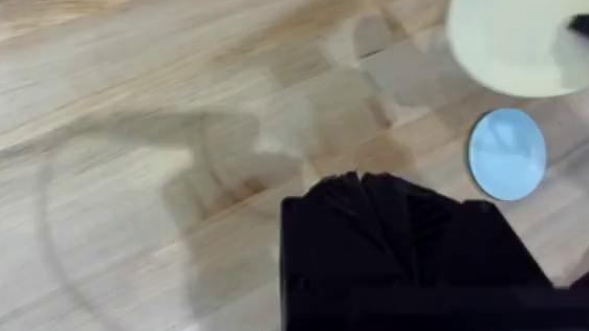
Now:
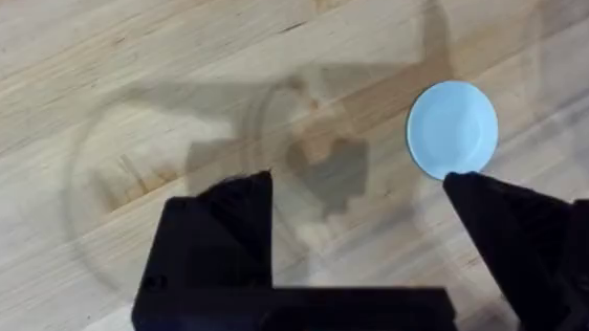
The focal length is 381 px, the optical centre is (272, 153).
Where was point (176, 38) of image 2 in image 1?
[269, 58]
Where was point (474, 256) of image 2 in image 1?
hidden
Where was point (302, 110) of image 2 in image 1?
[377, 129]
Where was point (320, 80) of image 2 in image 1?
[393, 102]
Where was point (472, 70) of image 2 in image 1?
[523, 100]
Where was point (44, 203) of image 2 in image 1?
[141, 210]
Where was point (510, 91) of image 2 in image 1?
[555, 120]
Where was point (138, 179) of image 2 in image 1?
[229, 190]
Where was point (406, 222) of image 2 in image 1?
hidden
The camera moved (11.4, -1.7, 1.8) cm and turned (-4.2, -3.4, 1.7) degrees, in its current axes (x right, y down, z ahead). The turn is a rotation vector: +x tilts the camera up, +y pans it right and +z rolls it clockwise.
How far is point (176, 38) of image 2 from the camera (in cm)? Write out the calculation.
Same point in image 1: (269, 58)
Lens distortion: small
Without the rotation = (269, 58) rotated by (4.2, 3.4, -1.7) degrees = (289, 27)
Shift in x = 289 - 176 = 113 px
Pixels from centre = 289 - 272 = 17 px
Depth = (focal length · move right - pixels from centre · move ahead) / shift = (381 · 11.4 - 17 · 1.8) / 113 = (4343.4 - 30.6) / 113 = 4312.8 / 113 = 38.2 cm
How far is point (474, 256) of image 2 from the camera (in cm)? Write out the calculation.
Same point in image 1: hidden, so can't triangulate
Depth ≈ 45.5 cm
